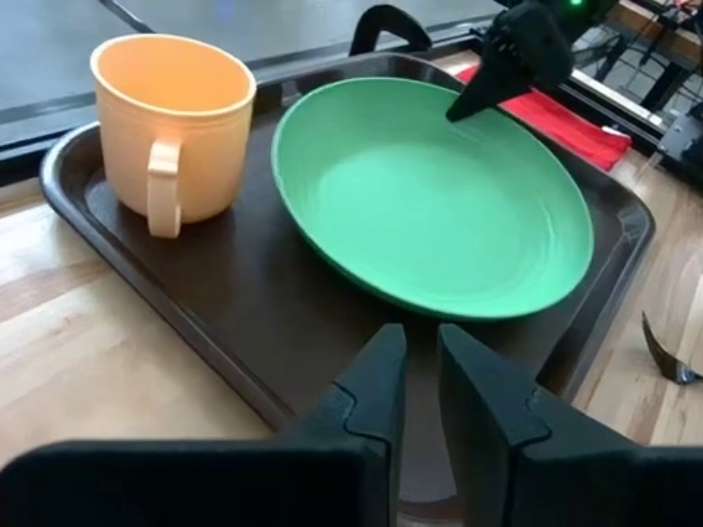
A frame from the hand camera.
(1) whats closer to the camera pixel (378, 275) or pixel (334, 372)
Solution: pixel (334, 372)
(2) Tell me how far into the scene pixel (268, 368) sits, measured from the camera.
Solution: 268 millimeters
(3) Looking from the camera, how much further away is pixel (214, 31) than pixel (683, 349)?
Solution: 1579 millimeters
(4) Tell me how far into the scene pixel (404, 253) sits, measured from the camera.
Solution: 363 millimeters
(5) Looking at this photo, what's the depth of pixel (596, 84)?
Solution: 732 millimeters
